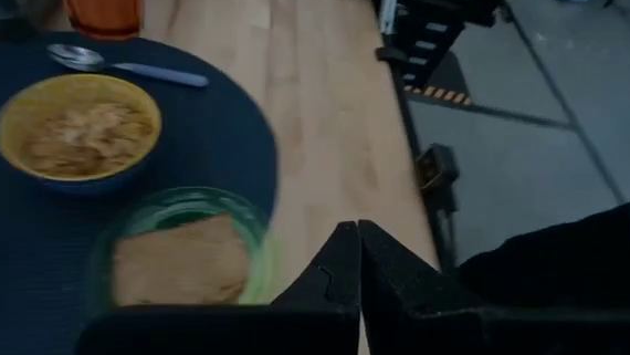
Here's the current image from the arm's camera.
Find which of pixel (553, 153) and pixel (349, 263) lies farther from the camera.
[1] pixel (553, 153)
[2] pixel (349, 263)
1
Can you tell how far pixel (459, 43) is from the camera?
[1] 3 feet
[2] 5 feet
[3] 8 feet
3
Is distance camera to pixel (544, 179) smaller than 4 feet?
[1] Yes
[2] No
2
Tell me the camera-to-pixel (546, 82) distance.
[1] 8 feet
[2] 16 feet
1
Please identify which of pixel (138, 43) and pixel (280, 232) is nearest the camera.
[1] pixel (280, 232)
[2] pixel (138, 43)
1
